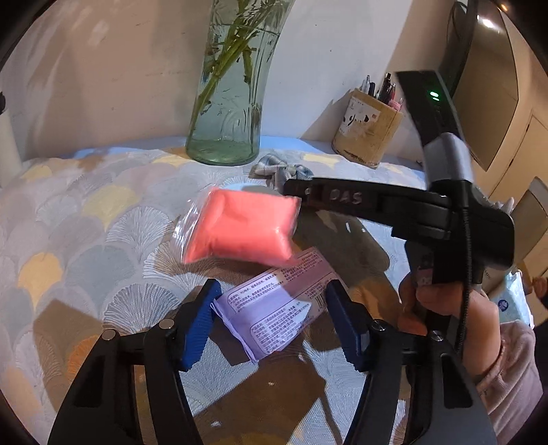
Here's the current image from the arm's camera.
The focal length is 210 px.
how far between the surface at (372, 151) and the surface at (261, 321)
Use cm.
Approx. 31.9 centimeters.
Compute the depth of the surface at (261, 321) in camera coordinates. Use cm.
Approx. 10.5 centimeters.
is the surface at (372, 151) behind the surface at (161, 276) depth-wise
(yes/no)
Yes.
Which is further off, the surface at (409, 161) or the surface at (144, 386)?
The surface at (409, 161).
